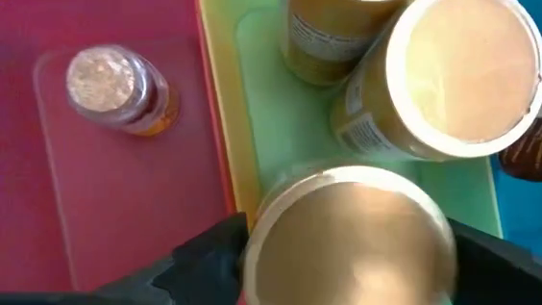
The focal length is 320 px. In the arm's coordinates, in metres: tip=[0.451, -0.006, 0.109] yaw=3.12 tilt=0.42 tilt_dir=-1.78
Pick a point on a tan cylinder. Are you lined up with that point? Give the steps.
Tan cylinder: at (347, 253)
Going straight down, the gripper lands at: (340, 227)
Offset right in the picture ≈ -0.004 m
Offset up in the picture ≈ -0.004 m
Picture right, in the arm's axes = (cos(yaw), sin(yaw)) = (cos(3.12), sin(3.12)) = (-1.000, 0.022)
Picture up, in the arm's axes = (-sin(yaw), cos(yaw)) = (-0.022, -1.000)
Move = offset right × picture right + offset up × picture up = -0.004 × (-1.000, 0.022) + (-0.004) × (-0.022, -1.000) = (0.004, 0.004) m
Goal = tip + move = (0.451, -0.006) + (0.004, 0.004) = (0.455, -0.002) m
Length of the move = √(0.004² + 0.004²) = 0.006 m
Lined up (within 0.02 m)? 0.006 < 0.02, so yes
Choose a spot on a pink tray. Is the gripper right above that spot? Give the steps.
Pink tray: at (67, 181)
Going straight down, the gripper lands at: (340, 227)
Offset right in the picture ≈ -0.156 m
Offset up in the picture ≈ 0.019 m
Picture right, in the arm's axes = (cos(yaw), sin(yaw)) = (cos(3.12), sin(3.12)) = (-1.000, 0.022)
Picture up, in the arm's axes = (-sin(yaw), cos(yaw)) = (-0.022, -1.000)
Move = offset right × picture right + offset up × picture up = -0.156 × (-1.000, 0.022) + 0.019 × (-0.022, -1.000) = (0.156, -0.022) m
Goal = tip + move = (0.451, -0.006) + (0.156, -0.022) = (0.607, -0.028) m
Length of the move = √(0.156² + (-0.022)²) = 0.158 m
Lined up (within 0.02 m)? 0.158 ≥ 0.02, so no
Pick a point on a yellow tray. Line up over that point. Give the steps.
Yellow tray: at (252, 133)
Going straight down, the gripper lands at: (340, 227)
Offset right in the picture ≈ -0.041 m
Offset up in the picture ≈ 0.050 m
Picture right, in the arm's axes = (cos(yaw), sin(yaw)) = (cos(3.12), sin(3.12)) = (-1.000, 0.022)
Picture up, in the arm's axes = (-sin(yaw), cos(yaw)) = (-0.022, -1.000)
Move = offset right × picture right + offset up × picture up = -0.041 × (-1.000, 0.022) + 0.050 × (-0.022, -1.000) = (0.040, -0.051) m
Goal = tip + move = (0.451, -0.006) + (0.040, -0.051) = (0.491, -0.057) m
Length of the move = √(0.040² + (-0.051)²) = 0.065 m
Lined up before moving (within 0.02 m)? 0.065 ≥ 0.02, so no
